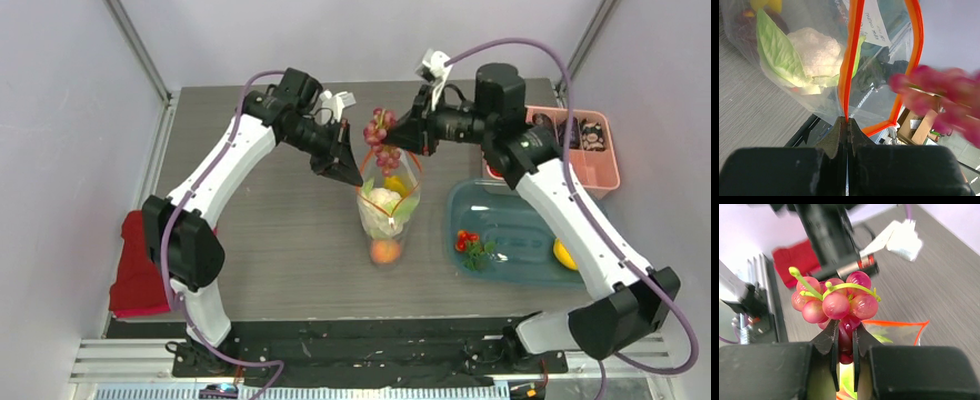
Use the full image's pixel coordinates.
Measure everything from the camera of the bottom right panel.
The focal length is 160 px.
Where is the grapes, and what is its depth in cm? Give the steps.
Pixel: (837, 302)
Edges: (824, 313), (847, 299)
Apparent size = √((847 − 824)² + (313 − 299)²) = 27 px
Physical size ≈ 1.9 cm
Distance from the camera = focal length × physical size / apparent size = 160 × 1.9 / 27 = 11.3 cm
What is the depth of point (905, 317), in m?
0.487
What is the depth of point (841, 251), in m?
0.209
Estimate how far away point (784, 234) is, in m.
0.713
